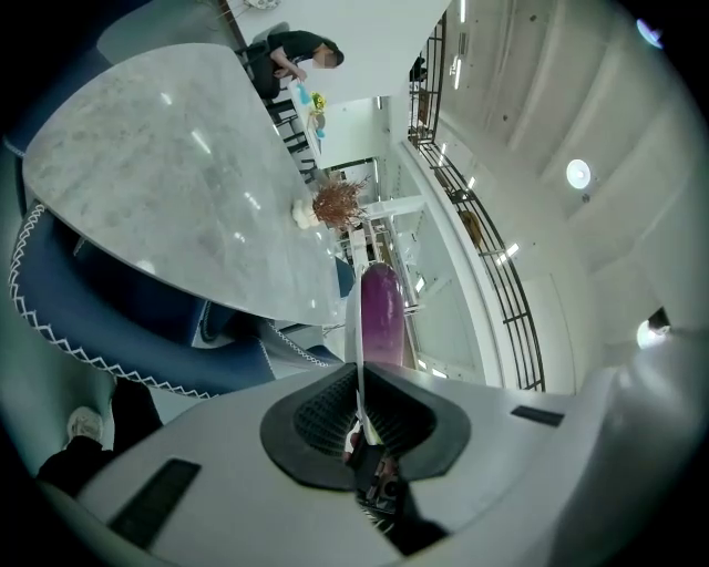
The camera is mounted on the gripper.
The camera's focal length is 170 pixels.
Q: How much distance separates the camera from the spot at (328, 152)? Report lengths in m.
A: 4.955 metres
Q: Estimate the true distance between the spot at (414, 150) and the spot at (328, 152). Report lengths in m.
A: 2.998 metres
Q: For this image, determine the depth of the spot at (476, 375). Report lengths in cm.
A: 241.2 centimetres
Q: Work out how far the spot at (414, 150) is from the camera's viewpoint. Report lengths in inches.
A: 146.4 inches
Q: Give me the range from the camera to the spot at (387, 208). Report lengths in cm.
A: 321.7 centimetres
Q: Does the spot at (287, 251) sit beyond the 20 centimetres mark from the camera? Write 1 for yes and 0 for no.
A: 1
